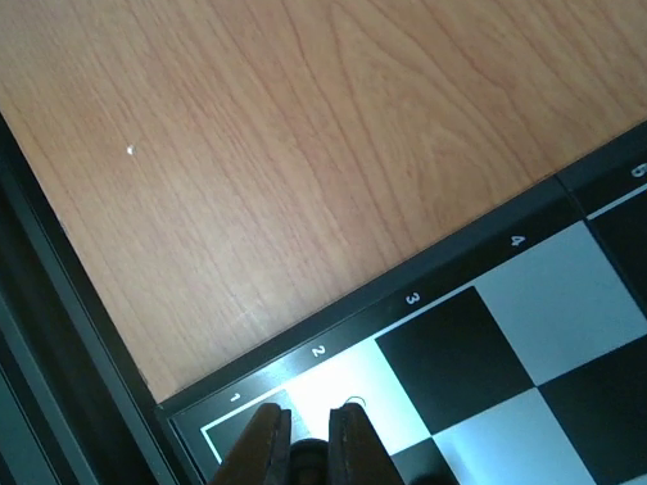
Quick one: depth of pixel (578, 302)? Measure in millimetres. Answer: 131 mm.
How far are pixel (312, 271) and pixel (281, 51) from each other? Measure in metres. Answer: 0.072 m.
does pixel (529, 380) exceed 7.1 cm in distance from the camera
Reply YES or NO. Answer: YES.
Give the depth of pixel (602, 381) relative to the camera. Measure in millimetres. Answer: 130 mm.
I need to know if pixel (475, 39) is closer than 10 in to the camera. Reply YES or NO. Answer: YES.
